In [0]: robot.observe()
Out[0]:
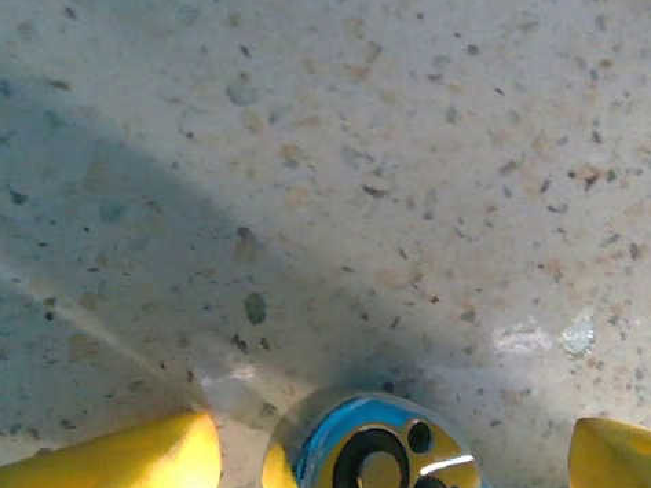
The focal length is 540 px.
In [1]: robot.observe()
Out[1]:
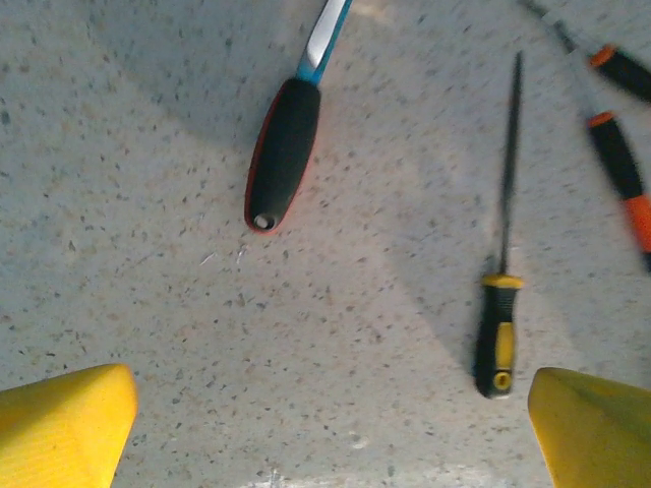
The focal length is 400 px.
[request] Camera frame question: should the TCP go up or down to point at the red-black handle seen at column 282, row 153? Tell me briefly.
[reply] Go up.
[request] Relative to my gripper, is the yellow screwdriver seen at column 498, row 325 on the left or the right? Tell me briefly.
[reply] Right!
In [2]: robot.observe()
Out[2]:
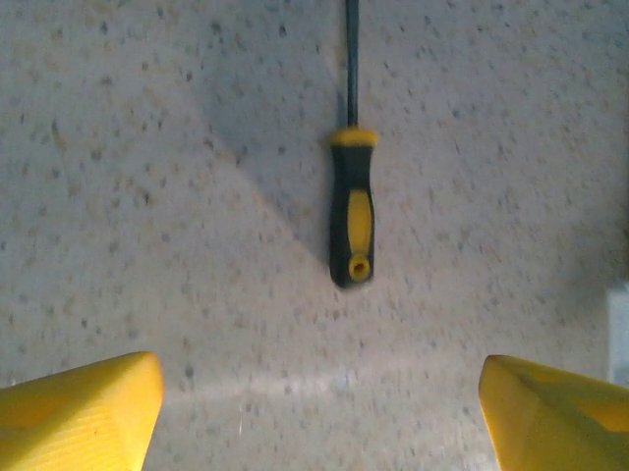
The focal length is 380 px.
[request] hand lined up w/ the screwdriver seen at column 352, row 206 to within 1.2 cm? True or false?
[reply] False
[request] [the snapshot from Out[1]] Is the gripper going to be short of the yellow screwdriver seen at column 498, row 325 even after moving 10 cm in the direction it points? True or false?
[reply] False
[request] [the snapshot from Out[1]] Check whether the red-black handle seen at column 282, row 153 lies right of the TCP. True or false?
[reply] False
